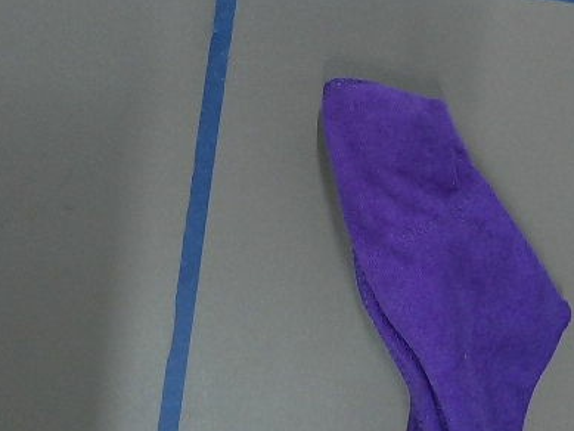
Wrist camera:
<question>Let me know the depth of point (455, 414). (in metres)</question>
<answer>0.321 metres</answer>
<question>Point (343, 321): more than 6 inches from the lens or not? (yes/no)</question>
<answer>yes</answer>
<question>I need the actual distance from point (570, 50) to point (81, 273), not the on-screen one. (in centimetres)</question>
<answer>26.4 centimetres</answer>
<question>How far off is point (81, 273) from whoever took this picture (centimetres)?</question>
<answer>32.9 centimetres</answer>
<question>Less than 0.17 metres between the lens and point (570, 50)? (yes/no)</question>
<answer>no</answer>
